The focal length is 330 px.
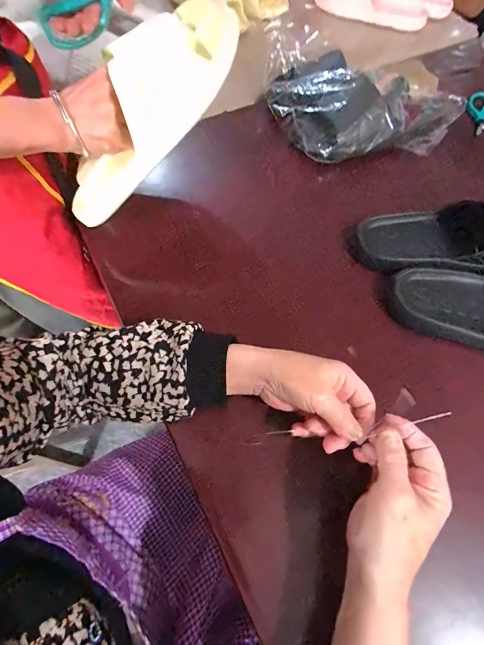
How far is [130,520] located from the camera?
1.626ft

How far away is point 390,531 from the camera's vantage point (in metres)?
0.25

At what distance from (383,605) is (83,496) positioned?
42.6 centimetres

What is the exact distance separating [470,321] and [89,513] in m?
0.57

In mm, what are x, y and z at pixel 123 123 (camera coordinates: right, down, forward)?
(-121, -204, 338)

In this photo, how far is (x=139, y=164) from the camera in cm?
34.8

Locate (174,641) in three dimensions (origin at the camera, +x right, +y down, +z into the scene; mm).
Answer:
(-87, 415, 430)

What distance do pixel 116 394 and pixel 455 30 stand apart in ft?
3.49

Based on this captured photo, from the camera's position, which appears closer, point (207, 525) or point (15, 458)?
point (15, 458)

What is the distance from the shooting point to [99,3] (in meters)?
0.34

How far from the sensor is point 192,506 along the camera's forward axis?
54.8 cm

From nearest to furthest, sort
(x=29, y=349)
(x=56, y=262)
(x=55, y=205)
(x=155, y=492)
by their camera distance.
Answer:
(x=29, y=349) → (x=55, y=205) → (x=56, y=262) → (x=155, y=492)

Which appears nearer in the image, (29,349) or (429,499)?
(429,499)

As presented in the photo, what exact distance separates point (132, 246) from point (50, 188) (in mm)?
128

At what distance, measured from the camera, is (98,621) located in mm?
251

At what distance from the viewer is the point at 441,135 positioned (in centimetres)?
58.2

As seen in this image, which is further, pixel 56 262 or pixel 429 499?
pixel 56 262

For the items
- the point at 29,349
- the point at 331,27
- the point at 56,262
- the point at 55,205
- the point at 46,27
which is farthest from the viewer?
the point at 331,27

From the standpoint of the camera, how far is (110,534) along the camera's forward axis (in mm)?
451

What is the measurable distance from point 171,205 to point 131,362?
279mm

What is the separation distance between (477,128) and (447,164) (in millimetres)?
121

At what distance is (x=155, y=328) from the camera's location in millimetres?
351

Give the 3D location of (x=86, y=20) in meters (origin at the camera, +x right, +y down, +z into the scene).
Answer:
(-0.165, -0.321, 0.351)
